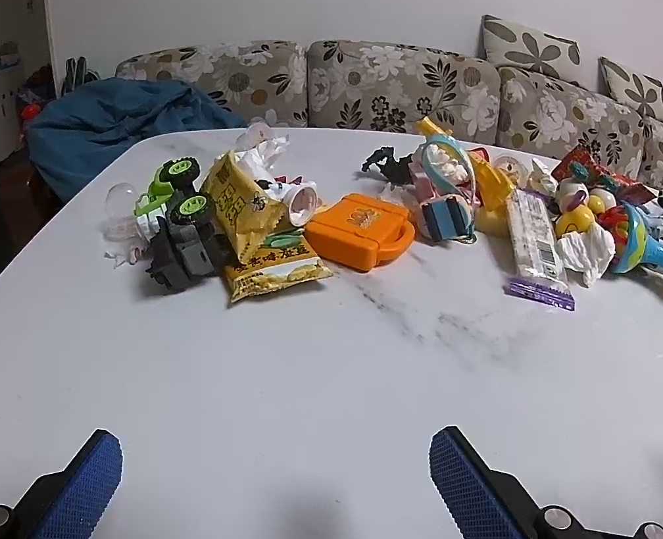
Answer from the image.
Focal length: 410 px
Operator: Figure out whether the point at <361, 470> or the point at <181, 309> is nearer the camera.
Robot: the point at <361, 470>
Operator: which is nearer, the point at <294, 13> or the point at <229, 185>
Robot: the point at <229, 185>
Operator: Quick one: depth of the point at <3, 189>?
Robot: 37.2 inches
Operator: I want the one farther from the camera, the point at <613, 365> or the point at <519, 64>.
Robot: the point at <519, 64>
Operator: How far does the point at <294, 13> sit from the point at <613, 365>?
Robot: 66.1 inches
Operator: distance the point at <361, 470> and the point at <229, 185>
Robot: 8.3 inches
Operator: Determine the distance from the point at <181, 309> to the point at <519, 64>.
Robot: 71.2 inches
